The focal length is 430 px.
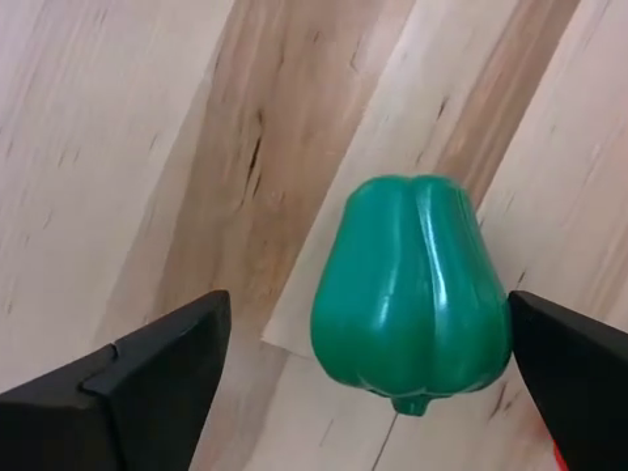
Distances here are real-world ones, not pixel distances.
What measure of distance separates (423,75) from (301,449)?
4.85 inches

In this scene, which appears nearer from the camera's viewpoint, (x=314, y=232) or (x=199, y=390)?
(x=199, y=390)

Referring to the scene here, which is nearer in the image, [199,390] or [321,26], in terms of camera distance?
[199,390]

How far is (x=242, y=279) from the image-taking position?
5.03 inches

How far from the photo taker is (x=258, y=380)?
133 millimetres

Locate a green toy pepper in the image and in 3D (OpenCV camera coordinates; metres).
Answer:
(408, 295), at (0.021, 0.013, 0.091)

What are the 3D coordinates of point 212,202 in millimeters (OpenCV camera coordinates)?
(-29, -10, 124)

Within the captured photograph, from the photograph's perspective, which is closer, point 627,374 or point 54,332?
point 627,374

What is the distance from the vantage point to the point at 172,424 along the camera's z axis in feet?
0.254

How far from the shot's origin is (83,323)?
0.416 ft

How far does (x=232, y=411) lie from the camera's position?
134mm

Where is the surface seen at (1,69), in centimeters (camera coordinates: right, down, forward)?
(-8.1, -4.3, 11.5)

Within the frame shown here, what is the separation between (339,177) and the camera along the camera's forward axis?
0.125m

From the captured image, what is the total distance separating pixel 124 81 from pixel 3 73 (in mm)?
30

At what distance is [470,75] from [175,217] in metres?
0.095

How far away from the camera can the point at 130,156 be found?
0.395 feet

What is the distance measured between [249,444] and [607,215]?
13.8 centimetres

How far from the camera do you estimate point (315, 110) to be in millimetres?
121
